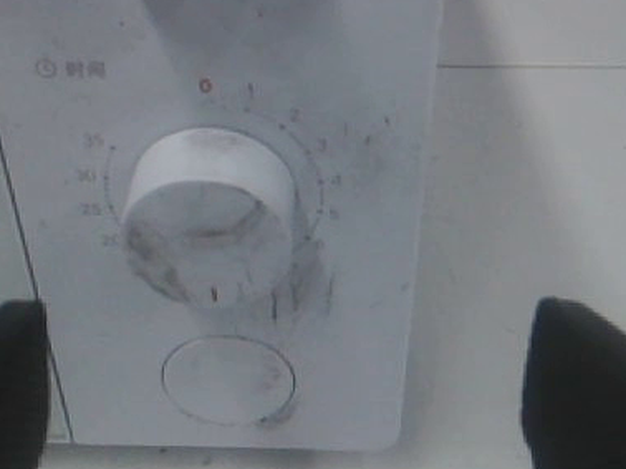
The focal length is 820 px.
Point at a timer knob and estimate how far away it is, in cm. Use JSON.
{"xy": [209, 219], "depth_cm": 16.9}
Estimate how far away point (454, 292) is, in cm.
31.1
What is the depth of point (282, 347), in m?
0.21
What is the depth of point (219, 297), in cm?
18.0
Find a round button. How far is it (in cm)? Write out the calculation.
Position in the image: (229, 378)
Edges: (163, 380), (293, 380)
Apparent span = 293 − 163 = 130 px
Physical span ≈ 3.5 cm
Distance from the camera = focal length × physical span / apparent span = 820 × 3.5 / 130 = 22.1 cm
